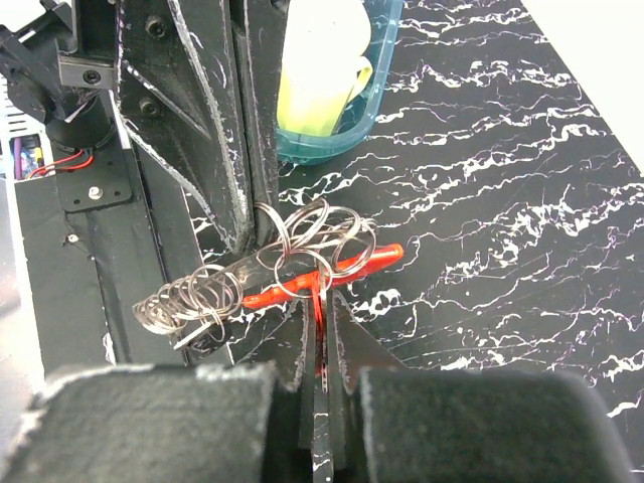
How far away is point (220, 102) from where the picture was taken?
0.390 ft

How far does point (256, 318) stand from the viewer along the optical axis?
41.9 cm

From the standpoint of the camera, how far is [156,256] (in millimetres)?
421

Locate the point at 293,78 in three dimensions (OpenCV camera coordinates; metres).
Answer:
(-0.034, -0.172, 0.405)

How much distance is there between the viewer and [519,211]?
0.554m

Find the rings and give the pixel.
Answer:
(314, 233)

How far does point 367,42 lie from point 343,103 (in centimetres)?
17.1

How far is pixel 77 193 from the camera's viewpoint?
0.419m

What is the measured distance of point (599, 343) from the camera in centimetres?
49.8

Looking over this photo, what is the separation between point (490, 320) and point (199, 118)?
1.454 feet

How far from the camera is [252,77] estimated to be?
124mm

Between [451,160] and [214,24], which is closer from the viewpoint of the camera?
[214,24]

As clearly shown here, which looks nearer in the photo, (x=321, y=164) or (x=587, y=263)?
(x=321, y=164)

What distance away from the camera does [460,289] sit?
0.485 meters

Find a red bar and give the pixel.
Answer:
[380,259]

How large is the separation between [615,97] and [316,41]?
54.8 cm

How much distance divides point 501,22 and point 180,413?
2.865ft

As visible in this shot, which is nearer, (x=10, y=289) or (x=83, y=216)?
(x=10, y=289)

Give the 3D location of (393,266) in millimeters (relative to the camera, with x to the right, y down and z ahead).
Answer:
(82, 25, 477)
